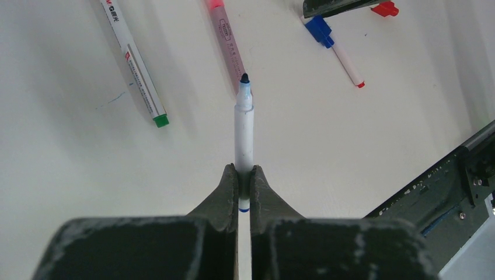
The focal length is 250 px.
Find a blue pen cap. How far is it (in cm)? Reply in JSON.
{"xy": [319, 28], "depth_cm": 23.8}
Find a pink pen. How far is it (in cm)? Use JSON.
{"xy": [224, 32], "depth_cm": 20.0}
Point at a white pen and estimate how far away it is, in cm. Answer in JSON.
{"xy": [157, 111], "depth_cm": 17.5}
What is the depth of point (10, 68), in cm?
14.9
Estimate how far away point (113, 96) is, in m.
0.17
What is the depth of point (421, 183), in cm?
31.4
